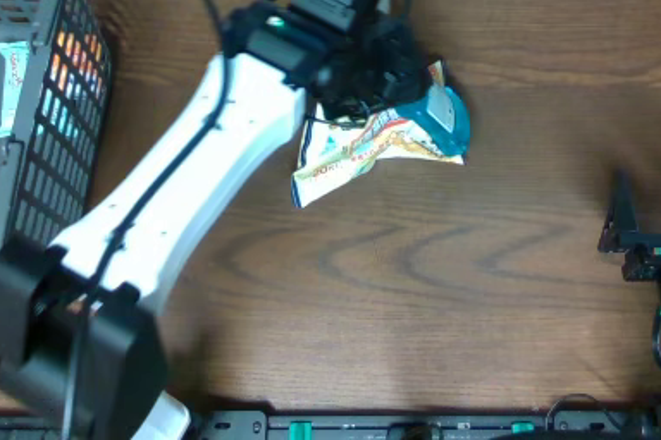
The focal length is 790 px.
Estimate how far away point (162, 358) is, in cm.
47.2
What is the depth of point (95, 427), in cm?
44.1
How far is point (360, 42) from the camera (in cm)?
65.3
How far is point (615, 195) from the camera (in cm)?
75.8
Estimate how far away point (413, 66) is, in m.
0.684
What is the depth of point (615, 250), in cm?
72.9
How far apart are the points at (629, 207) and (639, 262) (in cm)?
5.1
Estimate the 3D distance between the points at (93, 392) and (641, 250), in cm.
47.6
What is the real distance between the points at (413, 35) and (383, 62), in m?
0.040
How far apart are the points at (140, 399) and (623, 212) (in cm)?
45.1
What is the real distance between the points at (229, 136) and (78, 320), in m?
0.145
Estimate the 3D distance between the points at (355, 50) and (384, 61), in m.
0.049
